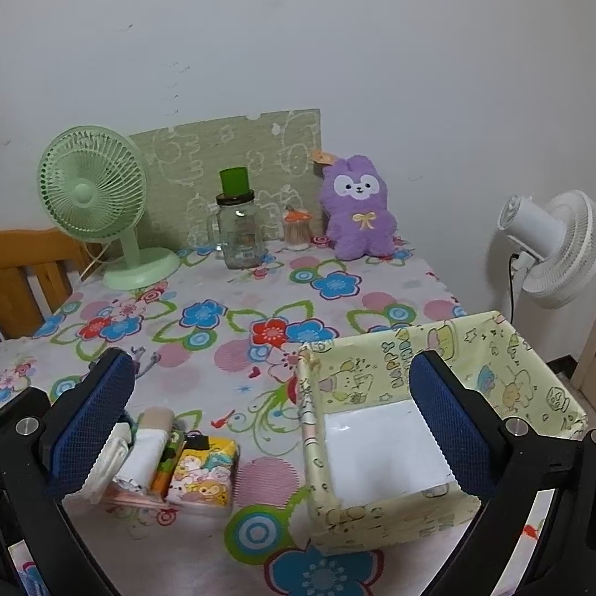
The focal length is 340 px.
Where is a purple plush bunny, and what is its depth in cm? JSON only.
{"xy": [361, 228], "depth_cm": 61.6}
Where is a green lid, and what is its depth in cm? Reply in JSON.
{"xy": [235, 180], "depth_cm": 60.4}
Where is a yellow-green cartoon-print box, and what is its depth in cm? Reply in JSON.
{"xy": [361, 371], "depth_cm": 28.0}
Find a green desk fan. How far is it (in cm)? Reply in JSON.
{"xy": [93, 170], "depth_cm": 49.6}
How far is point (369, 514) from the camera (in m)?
0.13
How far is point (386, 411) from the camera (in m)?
0.29
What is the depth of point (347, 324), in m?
0.45
